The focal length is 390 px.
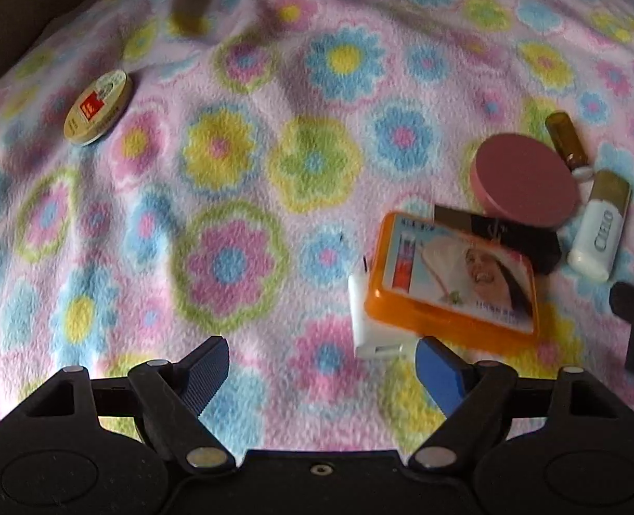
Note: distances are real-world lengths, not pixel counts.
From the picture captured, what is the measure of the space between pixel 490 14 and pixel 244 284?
32.8 centimetres

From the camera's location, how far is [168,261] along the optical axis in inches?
8.56

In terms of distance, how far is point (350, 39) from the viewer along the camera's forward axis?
0.270 meters

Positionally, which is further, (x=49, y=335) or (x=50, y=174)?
(x=50, y=174)

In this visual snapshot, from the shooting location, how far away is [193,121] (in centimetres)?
25.3

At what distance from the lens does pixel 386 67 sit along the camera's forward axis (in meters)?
0.257

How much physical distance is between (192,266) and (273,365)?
0.076 m

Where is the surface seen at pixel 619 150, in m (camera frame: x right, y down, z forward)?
(0.236, -0.083, 0.227)

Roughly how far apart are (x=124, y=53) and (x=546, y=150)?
390 mm

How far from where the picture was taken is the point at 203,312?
0.205 m

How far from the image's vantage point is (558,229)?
214 millimetres

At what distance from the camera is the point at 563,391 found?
75 millimetres

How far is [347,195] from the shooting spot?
237 mm

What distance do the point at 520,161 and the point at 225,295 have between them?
7.99 inches

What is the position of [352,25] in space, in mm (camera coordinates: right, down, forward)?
(28, -188, 273)

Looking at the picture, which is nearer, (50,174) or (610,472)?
(610,472)

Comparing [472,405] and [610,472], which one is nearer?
[610,472]

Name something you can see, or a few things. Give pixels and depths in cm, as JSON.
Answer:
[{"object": "round pink compact", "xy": [525, 182], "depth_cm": 21.7}, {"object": "flowered blanket", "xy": [267, 205], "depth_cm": 24.1}, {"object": "round tin", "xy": [98, 107], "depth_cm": 26.4}, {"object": "white CIELO bottle", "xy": [598, 225], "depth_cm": 19.5}, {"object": "white charger", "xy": [372, 324], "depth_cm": 17.6}, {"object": "orange case", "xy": [460, 289], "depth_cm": 16.3}]
